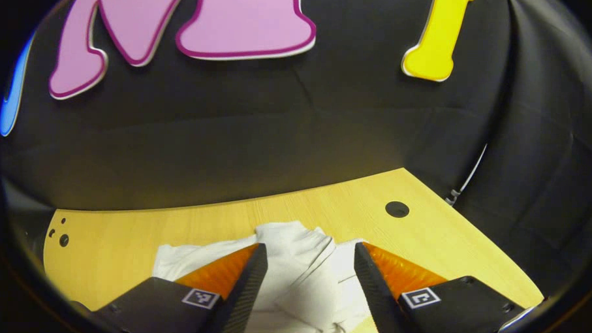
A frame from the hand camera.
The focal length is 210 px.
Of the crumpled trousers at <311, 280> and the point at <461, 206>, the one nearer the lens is the crumpled trousers at <311, 280>.
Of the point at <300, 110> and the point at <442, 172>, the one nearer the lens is the point at <300, 110>.
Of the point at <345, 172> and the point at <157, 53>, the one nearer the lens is the point at <157, 53>.
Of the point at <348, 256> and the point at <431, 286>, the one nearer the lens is the point at <431, 286>.
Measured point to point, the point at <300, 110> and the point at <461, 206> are 73 cm apart.
